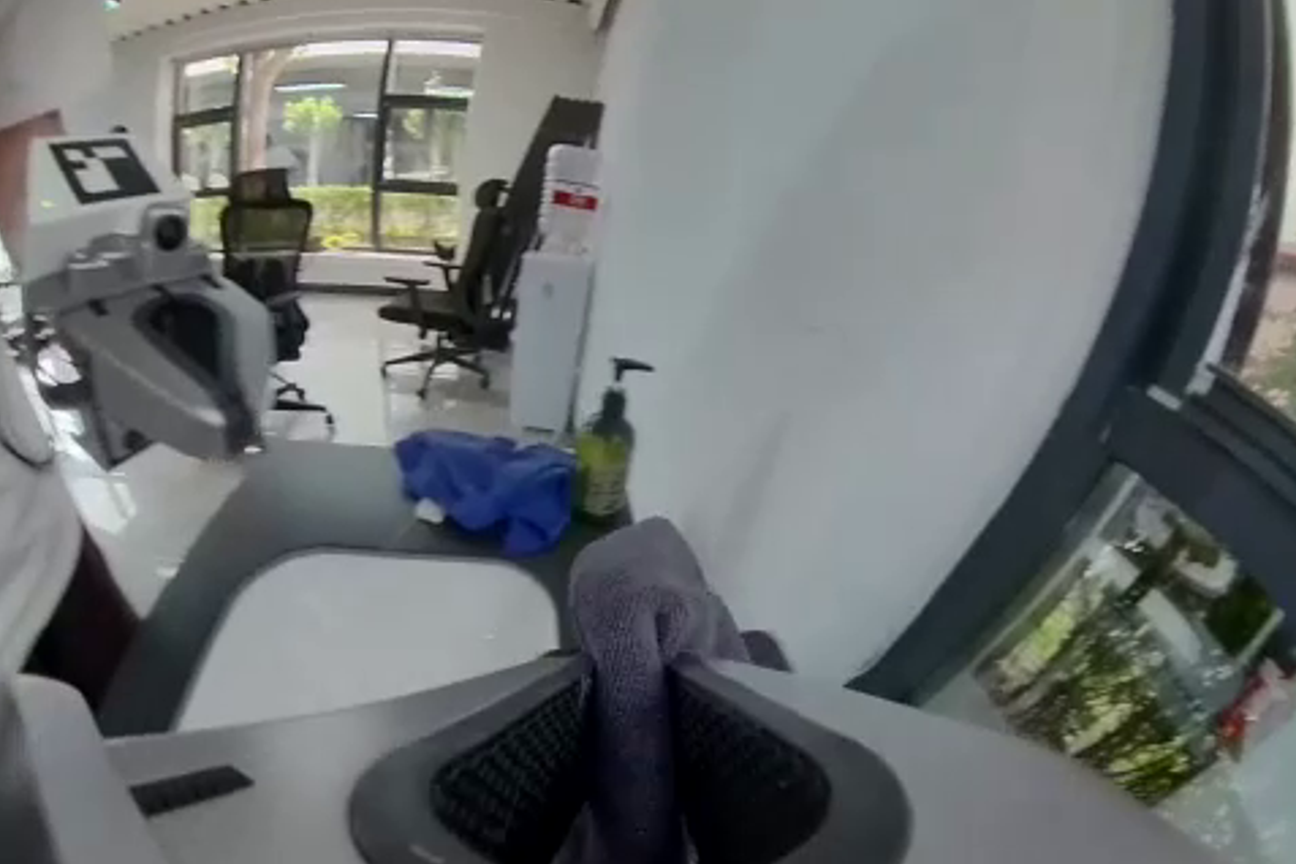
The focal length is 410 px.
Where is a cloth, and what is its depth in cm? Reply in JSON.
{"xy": [495, 484], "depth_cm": 41.1}
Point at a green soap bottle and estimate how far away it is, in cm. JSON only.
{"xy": [604, 446], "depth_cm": 41.1}
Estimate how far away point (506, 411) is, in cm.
221.8
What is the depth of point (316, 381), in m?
2.096
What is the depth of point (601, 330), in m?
1.405
